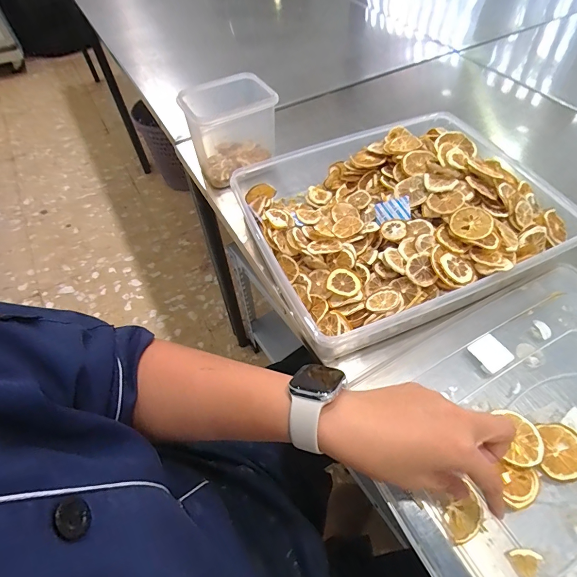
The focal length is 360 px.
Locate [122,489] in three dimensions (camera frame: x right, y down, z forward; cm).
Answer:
(-10.5, 12.6, 22.4)

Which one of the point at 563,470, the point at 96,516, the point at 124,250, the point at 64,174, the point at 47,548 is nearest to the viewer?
the point at 47,548

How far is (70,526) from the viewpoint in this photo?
0.613 feet

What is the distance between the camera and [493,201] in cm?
42.0

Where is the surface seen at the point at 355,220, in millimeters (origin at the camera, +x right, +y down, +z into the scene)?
(88, -89, 468)

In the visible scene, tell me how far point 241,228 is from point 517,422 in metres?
0.394

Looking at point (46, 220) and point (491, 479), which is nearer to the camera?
point (491, 479)

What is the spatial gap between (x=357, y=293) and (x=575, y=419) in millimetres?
237

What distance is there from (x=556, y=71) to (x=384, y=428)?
2.731 m

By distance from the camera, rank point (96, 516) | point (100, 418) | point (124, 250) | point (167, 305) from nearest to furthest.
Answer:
point (96, 516)
point (100, 418)
point (167, 305)
point (124, 250)

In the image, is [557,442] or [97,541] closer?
[97,541]

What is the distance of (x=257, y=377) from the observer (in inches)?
11.55

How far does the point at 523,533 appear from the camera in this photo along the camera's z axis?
0.295 m

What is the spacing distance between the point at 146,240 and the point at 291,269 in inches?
48.60

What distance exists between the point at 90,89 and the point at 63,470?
7.933 ft

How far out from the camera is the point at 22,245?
147.5cm

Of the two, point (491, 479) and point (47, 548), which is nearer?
point (47, 548)

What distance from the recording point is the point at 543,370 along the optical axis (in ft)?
1.205

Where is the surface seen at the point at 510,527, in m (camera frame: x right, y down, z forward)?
(0.186, 0.200, 0.299)

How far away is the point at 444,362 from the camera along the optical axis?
377 millimetres

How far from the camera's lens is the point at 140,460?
26.4 centimetres

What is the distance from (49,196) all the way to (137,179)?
45.7 cm

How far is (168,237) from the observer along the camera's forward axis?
1489mm
